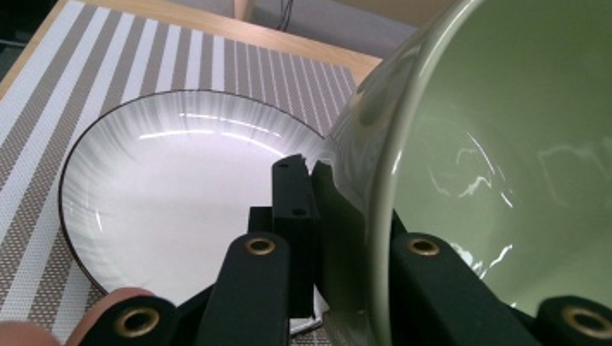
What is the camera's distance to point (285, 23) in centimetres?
157.4

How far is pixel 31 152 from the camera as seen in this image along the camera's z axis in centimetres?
21.6

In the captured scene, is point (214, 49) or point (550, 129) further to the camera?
point (214, 49)

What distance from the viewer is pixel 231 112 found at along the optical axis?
27.7 cm

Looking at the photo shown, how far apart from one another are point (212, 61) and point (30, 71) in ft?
0.493

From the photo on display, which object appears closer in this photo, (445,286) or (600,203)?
(445,286)

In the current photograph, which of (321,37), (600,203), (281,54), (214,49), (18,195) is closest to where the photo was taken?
(600,203)

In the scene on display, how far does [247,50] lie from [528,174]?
0.995 ft

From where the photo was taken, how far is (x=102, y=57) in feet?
0.979

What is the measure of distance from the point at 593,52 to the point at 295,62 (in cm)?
31.0

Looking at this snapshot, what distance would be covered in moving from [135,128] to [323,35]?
78.00 inches

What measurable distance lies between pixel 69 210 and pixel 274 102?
20.7 centimetres

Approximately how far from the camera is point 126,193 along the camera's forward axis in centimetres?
21.3

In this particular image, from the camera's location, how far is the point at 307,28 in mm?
2062

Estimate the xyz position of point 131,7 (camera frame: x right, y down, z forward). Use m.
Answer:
(-0.177, -0.168, 0.366)

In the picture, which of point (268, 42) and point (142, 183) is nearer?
point (142, 183)

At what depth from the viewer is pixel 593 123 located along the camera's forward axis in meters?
0.150

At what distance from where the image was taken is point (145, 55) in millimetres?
321

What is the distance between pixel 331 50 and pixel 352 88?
8.0cm

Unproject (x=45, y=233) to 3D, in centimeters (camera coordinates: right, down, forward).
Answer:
(-13.7, 3.2, 18.9)

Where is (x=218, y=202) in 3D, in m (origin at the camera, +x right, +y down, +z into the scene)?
(-0.057, 0.019, 0.237)

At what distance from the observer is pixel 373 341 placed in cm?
6.8

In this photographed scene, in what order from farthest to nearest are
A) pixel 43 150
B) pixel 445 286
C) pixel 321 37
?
pixel 321 37, pixel 43 150, pixel 445 286
